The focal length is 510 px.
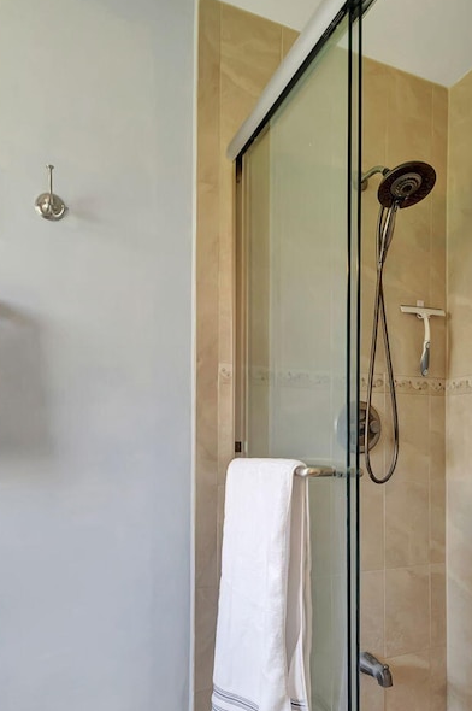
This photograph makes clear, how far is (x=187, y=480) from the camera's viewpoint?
1.38m

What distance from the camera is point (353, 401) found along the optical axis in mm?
914

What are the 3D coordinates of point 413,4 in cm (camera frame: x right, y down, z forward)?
(51, -97, 153)

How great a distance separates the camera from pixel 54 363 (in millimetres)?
1318

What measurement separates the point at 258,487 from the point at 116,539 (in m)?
0.46

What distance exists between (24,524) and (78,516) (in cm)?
12

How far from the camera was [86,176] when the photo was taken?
55.4 inches

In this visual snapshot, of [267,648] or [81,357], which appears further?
[81,357]

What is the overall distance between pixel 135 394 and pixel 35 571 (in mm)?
496

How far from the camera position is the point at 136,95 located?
4.85ft

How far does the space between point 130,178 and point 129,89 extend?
0.23 metres

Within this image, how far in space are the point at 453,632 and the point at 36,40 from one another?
206 centimetres

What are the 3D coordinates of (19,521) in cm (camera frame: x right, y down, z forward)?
(-51, 41, 123)

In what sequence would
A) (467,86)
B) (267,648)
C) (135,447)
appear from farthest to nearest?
(467,86), (135,447), (267,648)

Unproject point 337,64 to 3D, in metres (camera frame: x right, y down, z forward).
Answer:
(0.21, -0.57, 1.09)

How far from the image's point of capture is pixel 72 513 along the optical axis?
4.17ft

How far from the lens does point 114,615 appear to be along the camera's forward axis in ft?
4.13

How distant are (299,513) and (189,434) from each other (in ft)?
1.60

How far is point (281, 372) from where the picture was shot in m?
1.24

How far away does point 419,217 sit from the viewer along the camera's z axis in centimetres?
172

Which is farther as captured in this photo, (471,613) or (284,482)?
(471,613)

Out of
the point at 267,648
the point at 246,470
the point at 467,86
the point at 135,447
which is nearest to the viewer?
the point at 267,648
